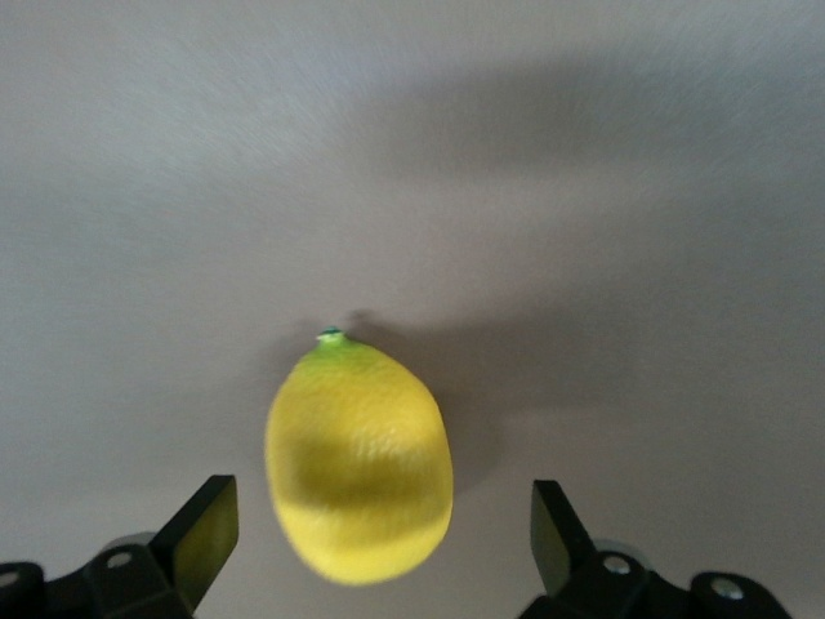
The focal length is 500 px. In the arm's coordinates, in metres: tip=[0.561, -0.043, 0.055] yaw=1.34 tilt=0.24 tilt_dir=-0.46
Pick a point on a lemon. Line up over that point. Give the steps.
Lemon: at (360, 462)
Going straight down, the gripper lands at: (385, 504)
Gap right in the picture ≈ -0.005 m
Gap up in the picture ≈ 0.024 m
Picture right, in the arm's axes = (cos(yaw), sin(yaw)) = (cos(1.34), sin(1.34)) = (0.229, 0.973)
Picture up, in the arm's axes = (-sin(yaw), cos(yaw)) = (-0.973, 0.229)
Move = gap right × picture right + gap up × picture up = -0.005 × (0.229, 0.973) + 0.024 × (-0.973, 0.229) = (-0.024, 0.001) m
New position = tip + move = (0.561, -0.043) + (-0.024, 0.001) = (0.537, -0.042) m
Length of the move = √((-0.024)² + 0.001²) = 0.024 m
Already lined up (within 0.02 m)? 0.024 ≥ 0.02, so no
